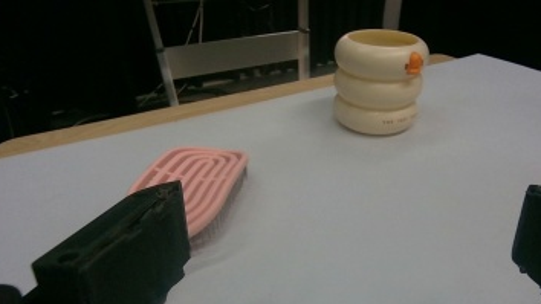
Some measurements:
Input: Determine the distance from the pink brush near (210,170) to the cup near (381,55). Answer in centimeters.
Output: Around 20.2 cm
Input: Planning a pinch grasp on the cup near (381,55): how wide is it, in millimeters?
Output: Around 97 mm
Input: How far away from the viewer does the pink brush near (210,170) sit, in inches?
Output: Around 10.7 in
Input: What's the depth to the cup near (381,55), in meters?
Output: Around 0.333 m
